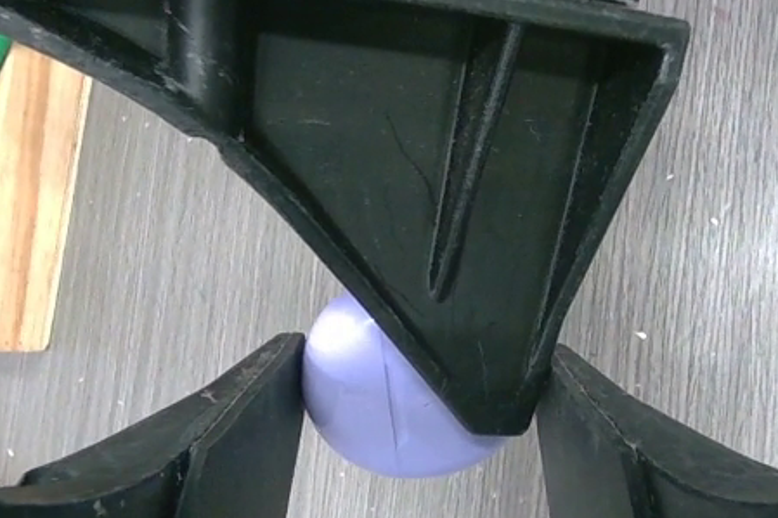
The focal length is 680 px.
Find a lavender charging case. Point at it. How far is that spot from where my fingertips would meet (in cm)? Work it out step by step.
Where the fingertips would meet: pixel (416, 350), depth ≈ 14.9 cm
Lavender charging case: pixel (383, 423), depth ≈ 13.4 cm
Forward = object depth - fingertip depth = 13.4 - 14.9 = -1.5 cm
Right of the fingertips ≈ -0.6 cm
Down from the fingertips ≈ 1.3 cm
Straight-line distance = √(forward² + right² + down²) = √((-1.5)² + (-0.6)² + 1.3²) = 2.1 cm
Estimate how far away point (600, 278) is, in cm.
26.3
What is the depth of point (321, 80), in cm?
9.4
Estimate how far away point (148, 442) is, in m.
0.086
